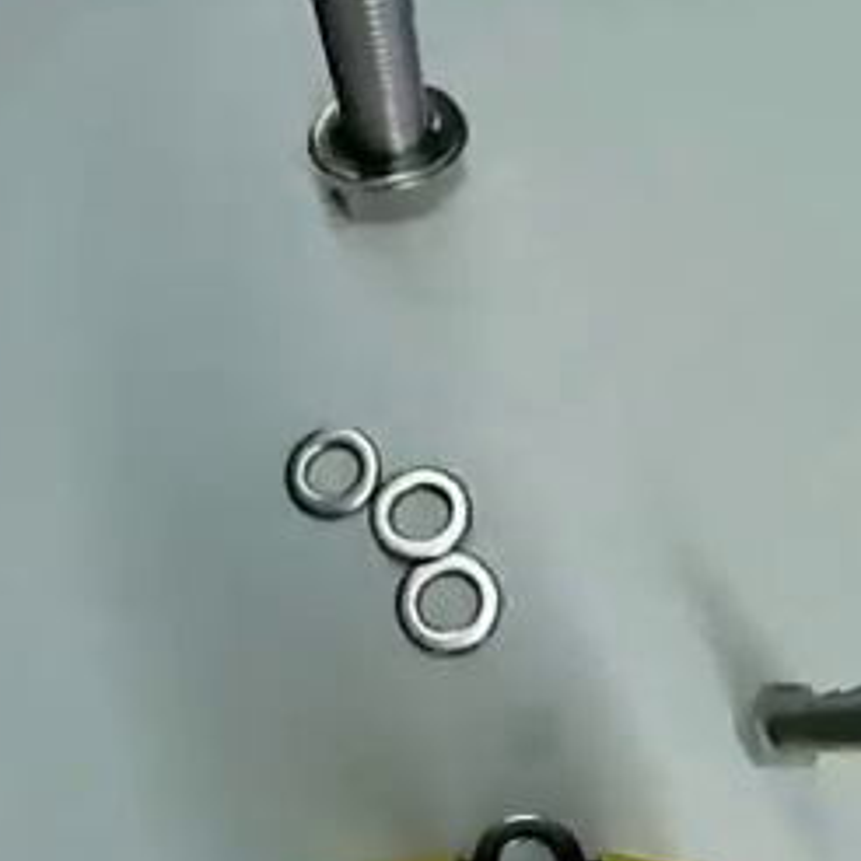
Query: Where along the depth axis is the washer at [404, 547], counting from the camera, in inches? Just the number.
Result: 5.4
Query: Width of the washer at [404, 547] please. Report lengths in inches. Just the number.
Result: 0.7
